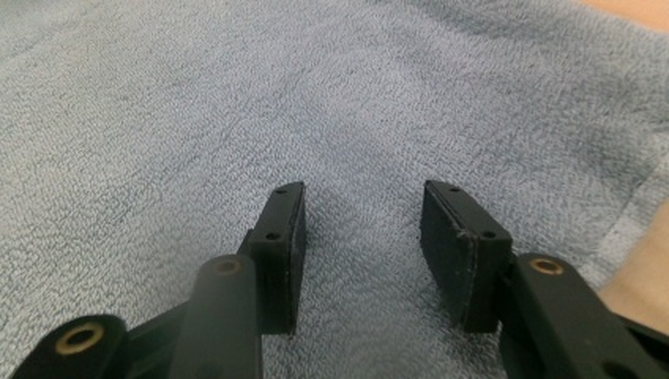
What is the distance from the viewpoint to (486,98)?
128 mm

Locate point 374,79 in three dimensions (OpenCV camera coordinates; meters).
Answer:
(0.017, -0.046, 0.141)

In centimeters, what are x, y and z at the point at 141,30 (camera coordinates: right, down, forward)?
(-10.1, -8.4, 17.8)

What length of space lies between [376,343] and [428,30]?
5.28 inches

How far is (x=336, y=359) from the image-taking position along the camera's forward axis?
88 mm

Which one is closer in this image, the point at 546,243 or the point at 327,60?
the point at 546,243

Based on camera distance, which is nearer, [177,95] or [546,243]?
[546,243]

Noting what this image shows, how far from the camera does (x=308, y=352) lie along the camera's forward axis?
9.0cm

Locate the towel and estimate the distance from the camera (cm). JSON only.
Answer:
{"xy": [237, 101], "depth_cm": 14.4}

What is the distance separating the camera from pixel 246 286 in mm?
64

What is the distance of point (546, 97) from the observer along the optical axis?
12.4 centimetres

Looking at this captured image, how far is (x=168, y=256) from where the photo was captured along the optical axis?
0.345 ft

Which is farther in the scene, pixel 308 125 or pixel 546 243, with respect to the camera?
pixel 308 125

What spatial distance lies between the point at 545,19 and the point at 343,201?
0.115m

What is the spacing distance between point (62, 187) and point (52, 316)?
0.050 metres

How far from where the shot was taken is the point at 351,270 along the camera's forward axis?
3.83 inches

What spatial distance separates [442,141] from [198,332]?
0.318 feet

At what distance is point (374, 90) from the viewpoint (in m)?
0.137
